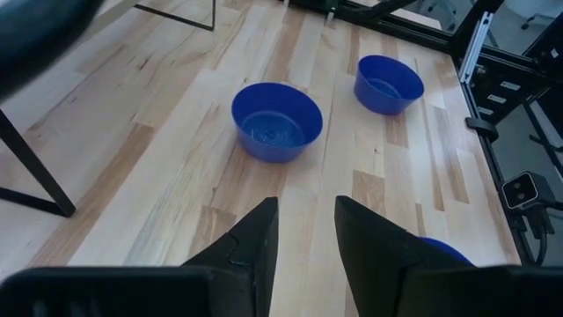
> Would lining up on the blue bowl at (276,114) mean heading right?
no
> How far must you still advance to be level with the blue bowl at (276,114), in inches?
13.2in
